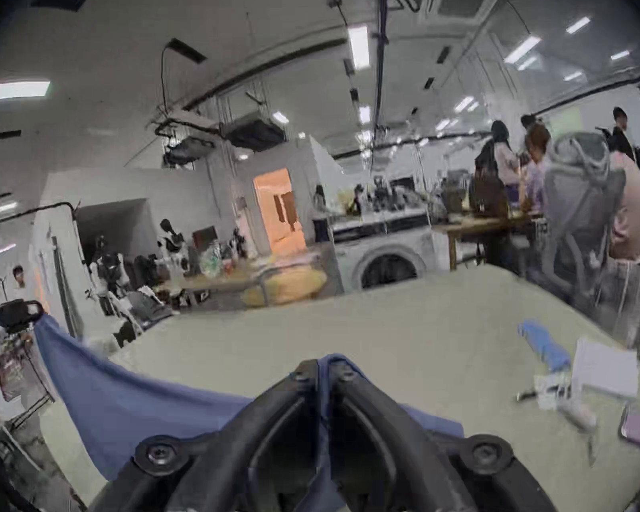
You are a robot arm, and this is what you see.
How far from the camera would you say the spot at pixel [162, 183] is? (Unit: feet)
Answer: Depth: 14.4 feet.
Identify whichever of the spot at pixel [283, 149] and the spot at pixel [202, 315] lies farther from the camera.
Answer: The more distant is the spot at pixel [283, 149].
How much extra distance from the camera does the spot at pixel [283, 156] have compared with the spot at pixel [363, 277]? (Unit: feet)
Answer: The gap is 14.9 feet.
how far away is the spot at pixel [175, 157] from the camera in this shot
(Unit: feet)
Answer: Approximately 15.6 feet.
